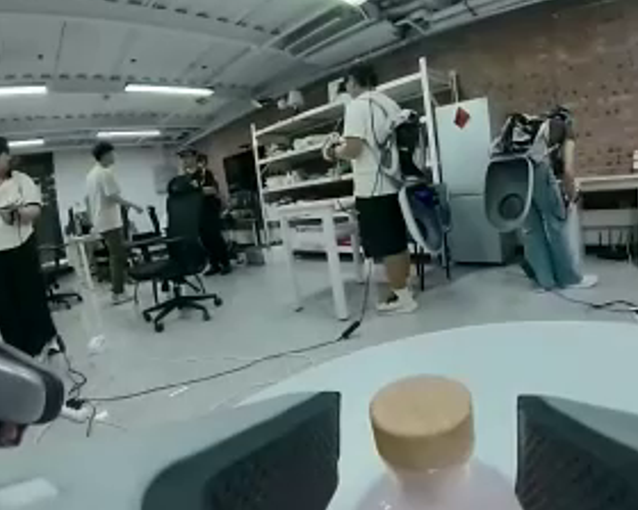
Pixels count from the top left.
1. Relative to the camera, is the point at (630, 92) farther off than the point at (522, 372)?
Yes
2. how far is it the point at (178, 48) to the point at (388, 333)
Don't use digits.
Fourteen feet
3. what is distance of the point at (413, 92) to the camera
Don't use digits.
Eleven feet
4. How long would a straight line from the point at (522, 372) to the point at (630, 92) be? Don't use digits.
Eleven feet
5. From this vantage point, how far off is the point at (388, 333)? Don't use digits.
Six feet
